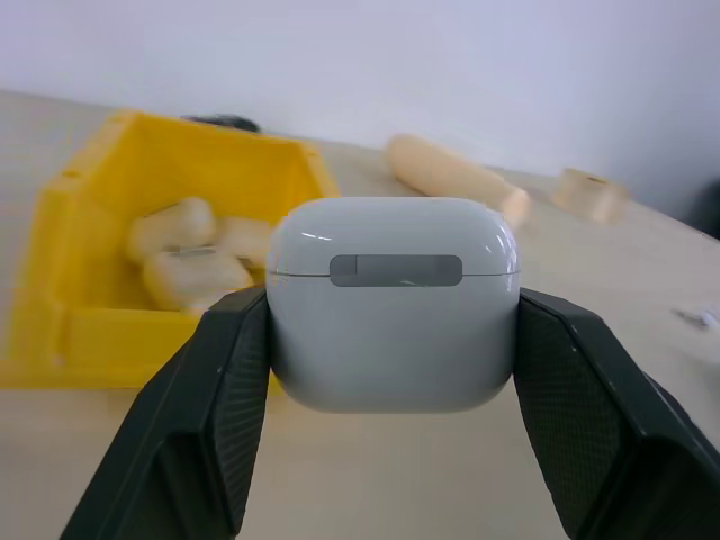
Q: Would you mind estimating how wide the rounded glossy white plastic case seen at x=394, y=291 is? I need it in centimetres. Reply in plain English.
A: From the image, the width of the rounded glossy white plastic case seen at x=394, y=291 is estimated at 4.9 centimetres.
